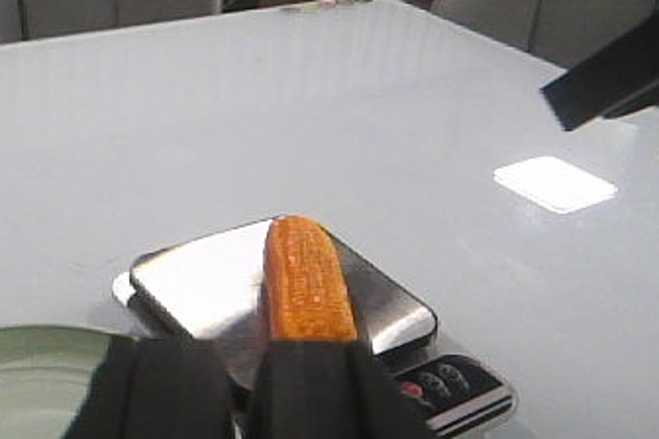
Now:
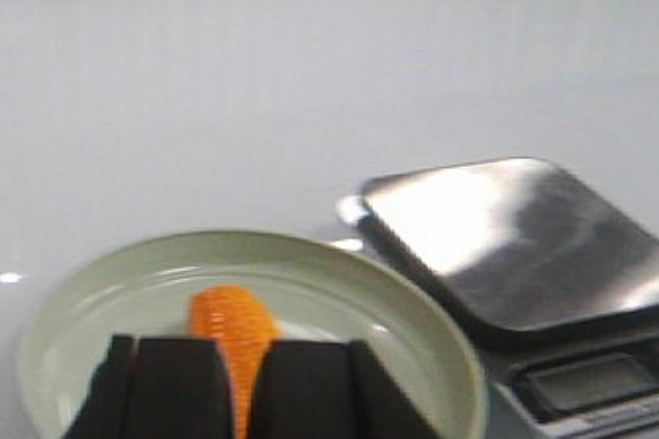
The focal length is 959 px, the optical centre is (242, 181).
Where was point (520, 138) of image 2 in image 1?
[284, 189]
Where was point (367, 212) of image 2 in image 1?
[137, 289]
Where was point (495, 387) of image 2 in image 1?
out of view
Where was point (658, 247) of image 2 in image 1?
[397, 291]
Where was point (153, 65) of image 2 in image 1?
out of view
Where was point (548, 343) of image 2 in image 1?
hidden
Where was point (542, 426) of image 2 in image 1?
out of view
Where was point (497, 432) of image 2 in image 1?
out of view
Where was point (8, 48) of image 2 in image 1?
out of view
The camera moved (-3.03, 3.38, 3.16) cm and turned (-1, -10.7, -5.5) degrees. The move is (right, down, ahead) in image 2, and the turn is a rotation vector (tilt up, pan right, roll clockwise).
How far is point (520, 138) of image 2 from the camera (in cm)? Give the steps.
In image 1: (284, 189)
Lens distortion: small
With the camera's turn undone = (284, 189) rotated by (1, 10.7, 5.5) degrees = (467, 185)
Shift in x = 467 − 520 = -53 px
Pixels from centre = 467 − 242 = 225 px
Depth = (focal length × move right − pixels from centre × move ahead) ÷ shift = (959 × (-3.03) − 225 × 3.16) ÷ (-53) = (-2905.77 − 711) ÷ (-53) = -3616.77 ÷ (-53) = 68.2 cm
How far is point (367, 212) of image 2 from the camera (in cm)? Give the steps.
In image 1: (137, 289)
Lens distortion: small
With the camera's turn undone = (137, 289) rotated by (1, 10.7, 5.5) degrees = (307, 270)
Shift in x = 307 − 367 = -60 px
Pixels from centre = 307 − 242 = 65 px
Depth = (focal length × move right − pixels from centre × move ahead) ÷ shift = (959 × (-3.03) − 65 × 3.16) ÷ (-60) = (-2905.77 − 205.4) ÷ (-60) = -3111.17 ÷ (-60) = 51.9 cm
